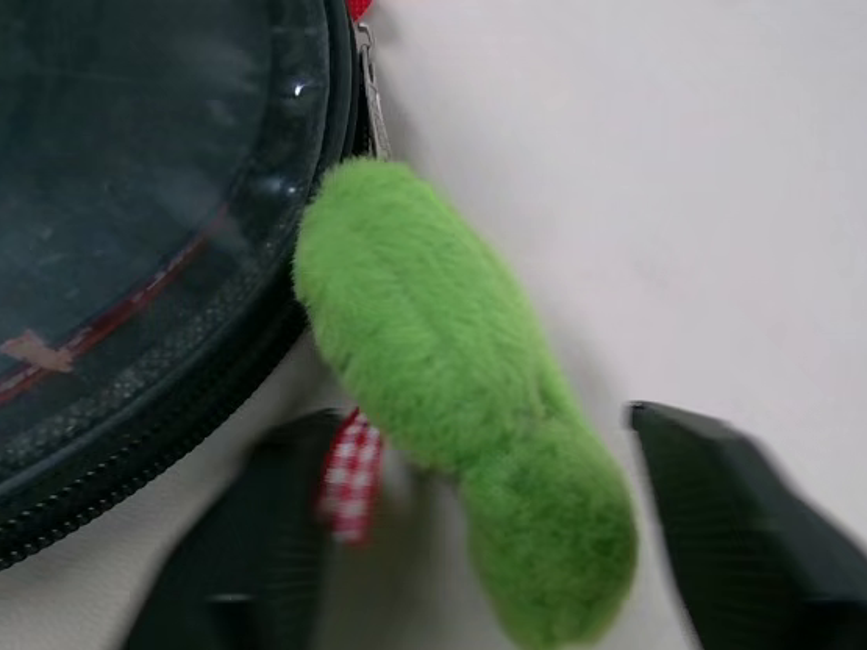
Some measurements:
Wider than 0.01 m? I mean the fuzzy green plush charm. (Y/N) Y
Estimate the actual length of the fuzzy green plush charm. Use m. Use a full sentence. The actual length of the fuzzy green plush charm is close to 0.079 m.
